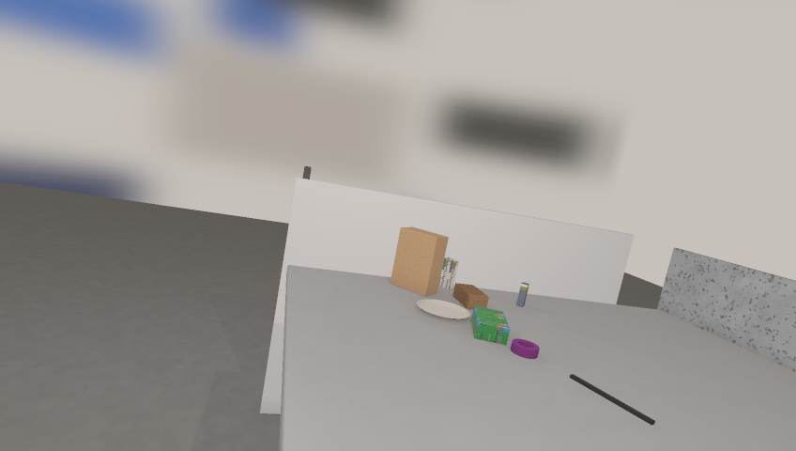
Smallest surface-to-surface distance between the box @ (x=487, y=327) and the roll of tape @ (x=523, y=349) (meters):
0.012 metres
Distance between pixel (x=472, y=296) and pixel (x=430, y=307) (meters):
0.129 metres
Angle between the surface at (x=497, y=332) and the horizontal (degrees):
89°
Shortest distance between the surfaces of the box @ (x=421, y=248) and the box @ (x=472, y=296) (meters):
0.046 metres
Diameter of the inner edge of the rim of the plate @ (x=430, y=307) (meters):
0.129 metres
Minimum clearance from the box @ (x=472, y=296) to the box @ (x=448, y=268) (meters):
0.063 metres
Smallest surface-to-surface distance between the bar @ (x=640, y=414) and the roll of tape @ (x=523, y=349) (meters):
0.081 metres
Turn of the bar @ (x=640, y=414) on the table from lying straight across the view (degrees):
57°
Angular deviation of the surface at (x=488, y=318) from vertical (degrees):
90°
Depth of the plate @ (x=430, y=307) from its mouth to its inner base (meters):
0.008 metres
